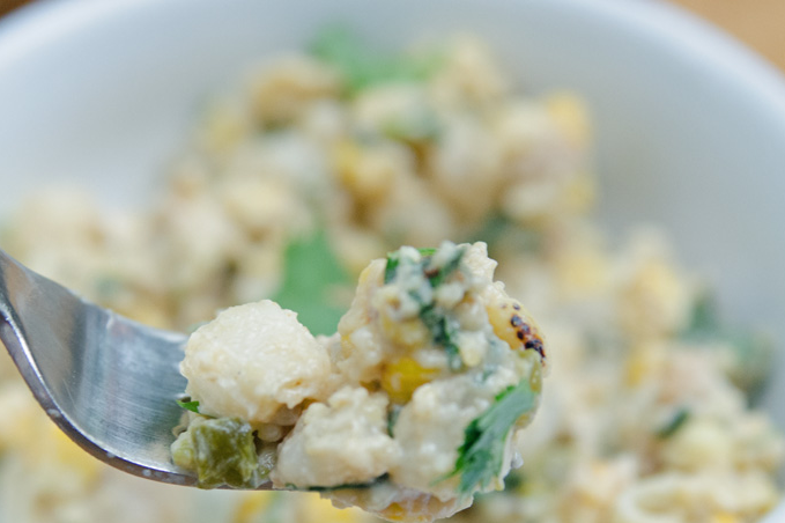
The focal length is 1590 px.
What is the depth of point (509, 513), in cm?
20.6
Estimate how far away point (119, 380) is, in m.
0.176
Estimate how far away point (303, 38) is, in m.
0.249
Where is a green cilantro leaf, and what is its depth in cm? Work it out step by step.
Location: (367, 60)
Opposite edges: (309, 46), (428, 75)
Size in the image = √((428 - 309)² + (75 - 46)²) = 122 px
Actual size ≈ 1.9 cm
Distance from the camera = focal length · actual size / size in the image = 1590 · 1.9 / 122 = 24.8 cm
